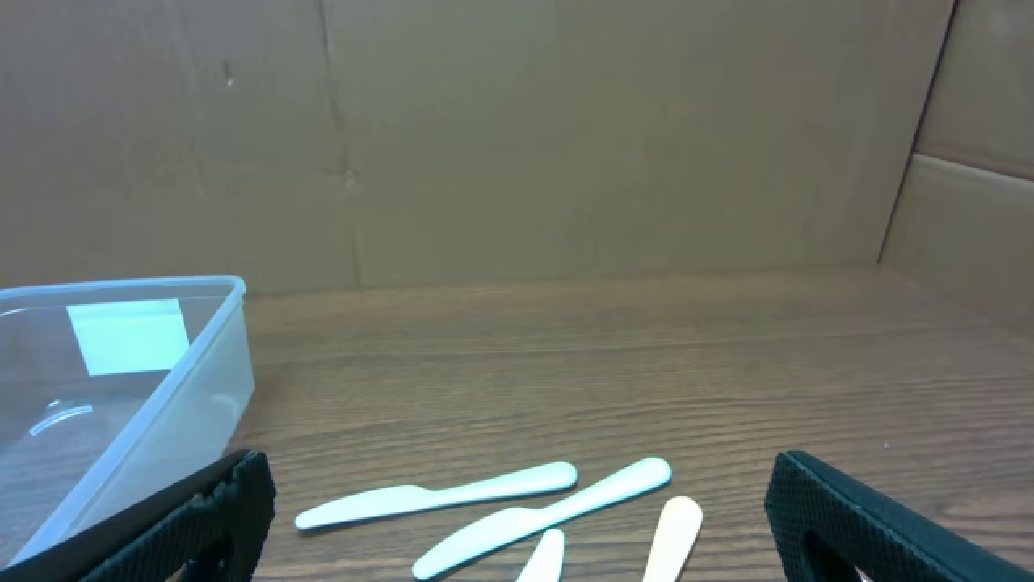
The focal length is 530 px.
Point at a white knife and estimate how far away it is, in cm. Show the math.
Location: (396, 500)
Edges: (298, 515), (576, 473)
Size in the image = √((576 − 298)² + (515 − 473)²) = 281 px
True size ≈ 17.3 cm
Depth = focal length × true size ÷ size in the image = 530 × 17.3 ÷ 281 = 32.6 cm
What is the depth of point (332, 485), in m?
0.344
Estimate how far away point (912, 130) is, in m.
0.604
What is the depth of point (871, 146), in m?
0.607
